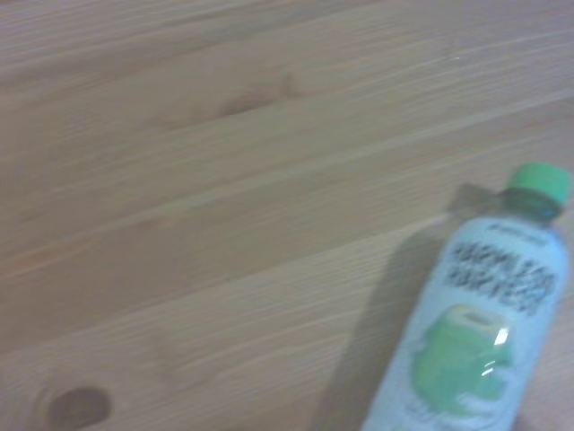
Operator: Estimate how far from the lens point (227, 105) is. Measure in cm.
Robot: Somewhere near 32.9 cm.
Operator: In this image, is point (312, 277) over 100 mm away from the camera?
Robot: Yes.
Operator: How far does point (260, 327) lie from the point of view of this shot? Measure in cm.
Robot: I'd say 30.1 cm.
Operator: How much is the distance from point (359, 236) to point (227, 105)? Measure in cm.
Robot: approx 11.0 cm
